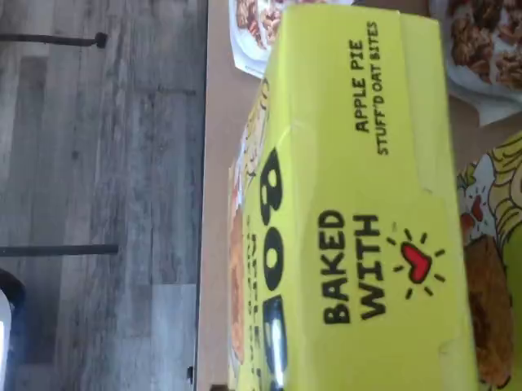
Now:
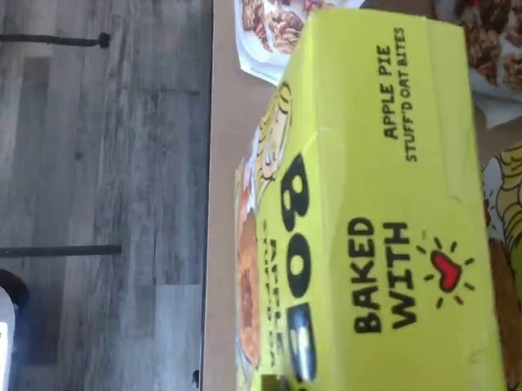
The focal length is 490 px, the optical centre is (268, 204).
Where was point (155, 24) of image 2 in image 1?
[152, 23]
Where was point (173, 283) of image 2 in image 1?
[170, 283]
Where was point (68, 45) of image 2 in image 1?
[65, 44]
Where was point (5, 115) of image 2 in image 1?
[1, 114]
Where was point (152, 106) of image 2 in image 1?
[149, 105]
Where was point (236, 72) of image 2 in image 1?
[231, 71]
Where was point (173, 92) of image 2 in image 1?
[170, 92]
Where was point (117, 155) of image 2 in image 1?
[113, 154]
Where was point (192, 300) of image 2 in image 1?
[189, 300]
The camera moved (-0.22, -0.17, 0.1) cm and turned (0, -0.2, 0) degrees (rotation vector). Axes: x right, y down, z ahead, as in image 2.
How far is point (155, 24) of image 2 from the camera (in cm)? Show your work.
In image 1: (152, 23)
Lens distortion: small
Without the rotation = (152, 23) rotated by (0, 0.2, 0) degrees = (154, 23)
Parallax in x = 154 - 155 = -1 px, too small to triangulate
Estimated depth ≈ 112.0 cm
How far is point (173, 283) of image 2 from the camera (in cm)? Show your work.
In image 1: (170, 283)
Lens distortion: small
Without the rotation = (170, 283) rotated by (0, 0.2, 0) degrees = (172, 283)
Parallax in x = 172 - 173 = -1 px, too small to triangulate
Estimated depth ≈ 97.2 cm
